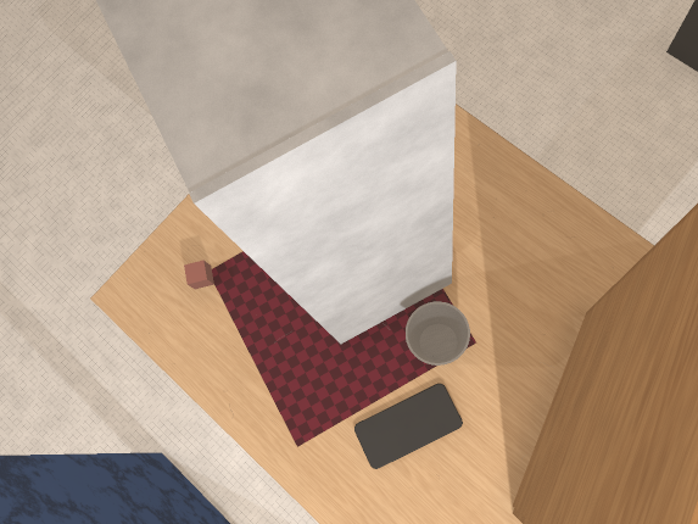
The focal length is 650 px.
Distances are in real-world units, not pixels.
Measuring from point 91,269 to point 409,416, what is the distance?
1378mm

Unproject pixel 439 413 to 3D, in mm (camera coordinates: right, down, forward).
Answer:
(127, 214, 898)

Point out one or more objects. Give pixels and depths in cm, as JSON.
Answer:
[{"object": "cup", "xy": [437, 333], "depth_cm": 93.3}, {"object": "block", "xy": [199, 274], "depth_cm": 98.5}, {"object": "phone", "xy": [408, 425], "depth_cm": 89.9}]

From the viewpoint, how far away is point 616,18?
193.9cm

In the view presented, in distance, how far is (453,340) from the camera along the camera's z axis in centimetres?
92.7

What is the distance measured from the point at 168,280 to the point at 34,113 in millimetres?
1436

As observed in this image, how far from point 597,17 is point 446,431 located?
155.9cm

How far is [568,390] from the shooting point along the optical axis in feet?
2.561

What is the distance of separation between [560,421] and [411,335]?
231 millimetres

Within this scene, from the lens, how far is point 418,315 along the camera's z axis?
0.880m

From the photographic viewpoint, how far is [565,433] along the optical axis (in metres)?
0.674

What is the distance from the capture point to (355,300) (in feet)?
2.568

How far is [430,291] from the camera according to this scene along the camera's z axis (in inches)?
36.86

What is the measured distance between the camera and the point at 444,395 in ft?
2.965

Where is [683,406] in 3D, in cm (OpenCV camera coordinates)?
(18.2, 7.9, 34.2)
